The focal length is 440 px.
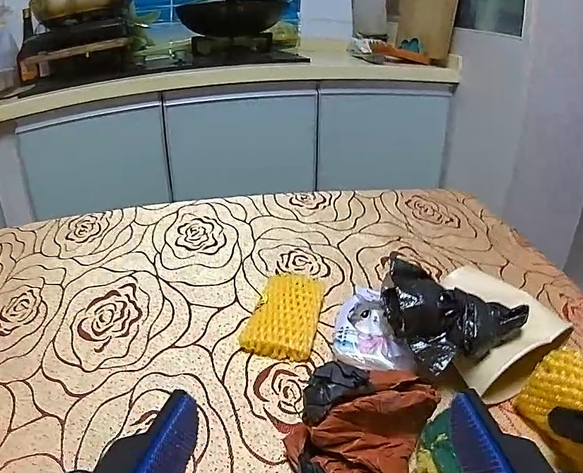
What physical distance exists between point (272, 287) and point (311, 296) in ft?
0.10

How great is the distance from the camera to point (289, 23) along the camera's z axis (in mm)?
1400

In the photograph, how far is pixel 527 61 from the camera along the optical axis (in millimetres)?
794

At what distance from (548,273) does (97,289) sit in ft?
1.38

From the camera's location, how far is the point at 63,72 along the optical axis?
1031 millimetres

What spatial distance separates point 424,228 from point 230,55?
2.936ft

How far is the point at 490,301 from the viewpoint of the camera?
247 mm

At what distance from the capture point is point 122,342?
29.6 centimetres

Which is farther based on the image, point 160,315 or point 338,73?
point 338,73

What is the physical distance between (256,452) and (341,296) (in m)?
0.16

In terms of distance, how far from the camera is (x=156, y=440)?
0.09m

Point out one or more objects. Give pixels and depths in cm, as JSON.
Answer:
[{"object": "brown crumpled wrapper", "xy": [364, 434], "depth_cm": 19.3}, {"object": "rose-patterned worktop", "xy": [53, 328], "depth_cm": 30.8}]

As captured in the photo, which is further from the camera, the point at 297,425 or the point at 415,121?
the point at 415,121

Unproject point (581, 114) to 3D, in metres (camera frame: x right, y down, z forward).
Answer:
(0.702, -0.327, 0.876)

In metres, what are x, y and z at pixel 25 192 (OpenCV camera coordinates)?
(-0.647, -0.125, 0.917)

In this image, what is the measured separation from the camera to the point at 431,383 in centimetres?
25.7

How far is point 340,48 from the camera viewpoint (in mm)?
1445

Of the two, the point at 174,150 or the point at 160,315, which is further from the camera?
the point at 174,150
